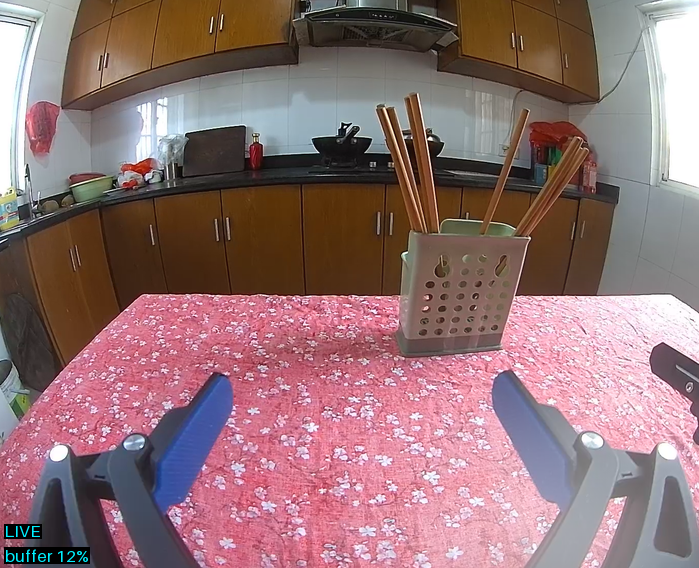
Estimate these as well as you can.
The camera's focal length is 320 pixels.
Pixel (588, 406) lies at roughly 9.5 in from the camera.
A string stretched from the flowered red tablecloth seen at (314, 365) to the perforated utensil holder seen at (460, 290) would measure 6.9 in.
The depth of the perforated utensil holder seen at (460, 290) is 12.5 in.
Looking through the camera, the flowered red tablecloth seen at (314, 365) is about 13.1 in away.
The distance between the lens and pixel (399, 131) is 9.0 in.
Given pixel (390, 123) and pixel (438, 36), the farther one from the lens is pixel (438, 36).
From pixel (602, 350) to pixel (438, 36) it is 70.3 in.
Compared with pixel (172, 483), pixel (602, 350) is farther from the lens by 10.6 in.
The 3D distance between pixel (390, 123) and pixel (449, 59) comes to 71.2 in.
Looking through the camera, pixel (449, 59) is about 57.1 in away.
